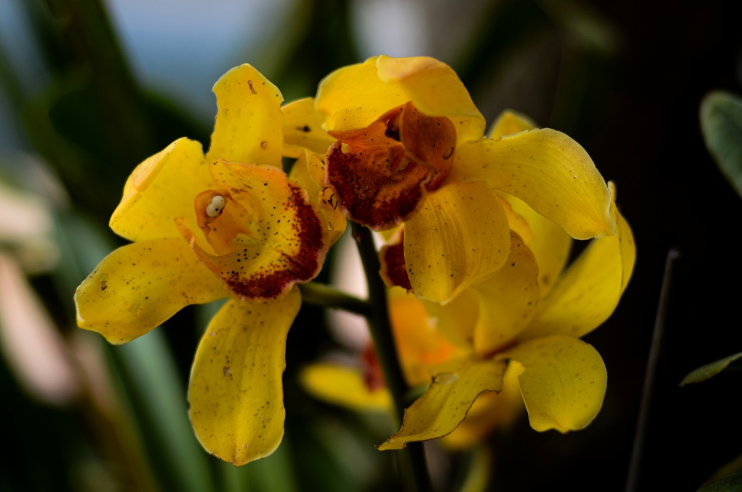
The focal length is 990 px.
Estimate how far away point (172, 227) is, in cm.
18.4
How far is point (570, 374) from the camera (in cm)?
17.5
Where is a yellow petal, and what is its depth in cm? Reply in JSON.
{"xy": [243, 379], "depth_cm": 17.8}
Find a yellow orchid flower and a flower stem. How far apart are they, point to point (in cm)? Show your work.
Yellow orchid flower: pixel (217, 261), depth ≈ 17.7 cm
Flower stem: pixel (333, 299), depth ≈ 18.3 cm
Difference across the image ≈ 2.2 cm
Depth difference = 18.3 - 17.7 = 0.6 cm
Straight-line distance = √(difference across the image² + depth difference²) = √(2.2² + 0.6²) = 2.3 cm
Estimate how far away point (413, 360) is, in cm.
22.6
